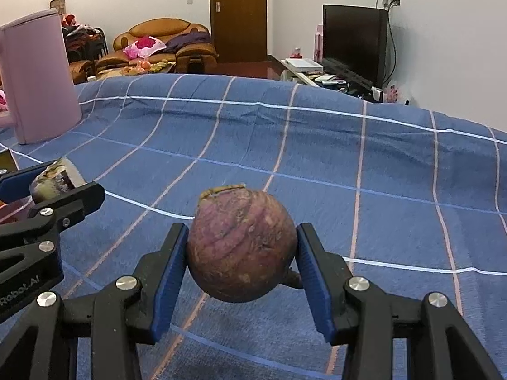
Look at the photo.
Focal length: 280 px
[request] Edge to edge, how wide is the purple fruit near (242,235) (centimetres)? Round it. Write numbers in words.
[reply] four centimetres
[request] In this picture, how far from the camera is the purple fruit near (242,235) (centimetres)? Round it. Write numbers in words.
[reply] ten centimetres
